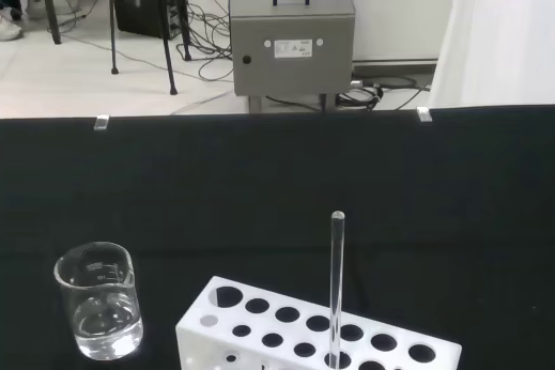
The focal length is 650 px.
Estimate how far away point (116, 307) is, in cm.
60.9
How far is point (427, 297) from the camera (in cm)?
70.7
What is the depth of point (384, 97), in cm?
281.6
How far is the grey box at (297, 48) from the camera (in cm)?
247.0
